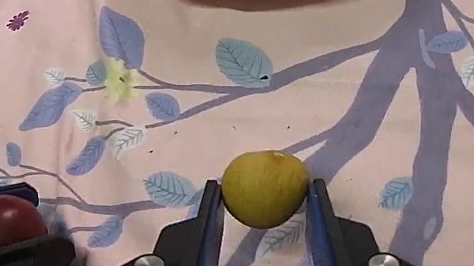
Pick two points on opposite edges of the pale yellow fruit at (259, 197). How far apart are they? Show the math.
Physical size ≈ 2.6 cm
Endpoints: (250, 227), (275, 151)
Apparent size = sqrt((275 - 250)^2 + (227 - 151)^2) = 80 px
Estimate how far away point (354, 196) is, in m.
0.158
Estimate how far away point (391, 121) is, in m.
0.176
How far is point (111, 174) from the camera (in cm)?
18.3
